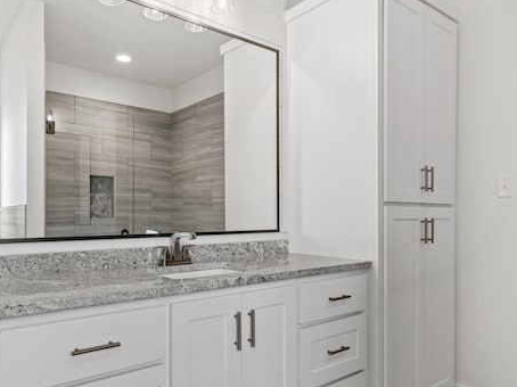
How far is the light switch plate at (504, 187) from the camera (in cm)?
216.4
